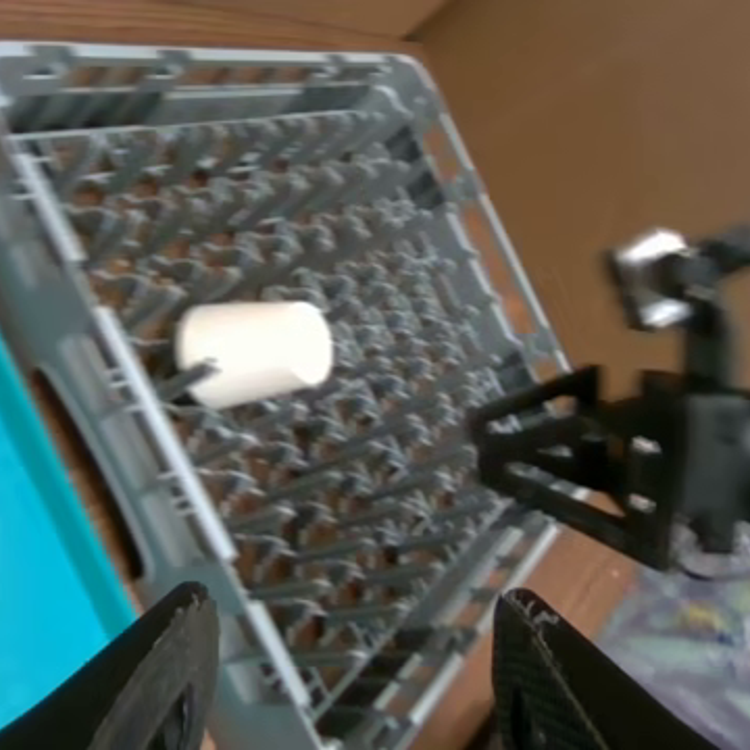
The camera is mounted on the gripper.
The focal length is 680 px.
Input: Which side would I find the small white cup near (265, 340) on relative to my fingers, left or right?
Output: left
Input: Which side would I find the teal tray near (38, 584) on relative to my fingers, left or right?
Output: left
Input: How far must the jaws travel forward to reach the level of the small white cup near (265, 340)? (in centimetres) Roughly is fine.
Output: roughly 34 cm
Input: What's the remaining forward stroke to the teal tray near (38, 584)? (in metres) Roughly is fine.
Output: roughly 0.24 m
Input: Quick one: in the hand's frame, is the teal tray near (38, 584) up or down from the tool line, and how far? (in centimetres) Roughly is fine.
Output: down 22 cm
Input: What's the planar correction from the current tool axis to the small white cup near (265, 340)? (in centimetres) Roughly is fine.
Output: left 6 cm, then down 10 cm
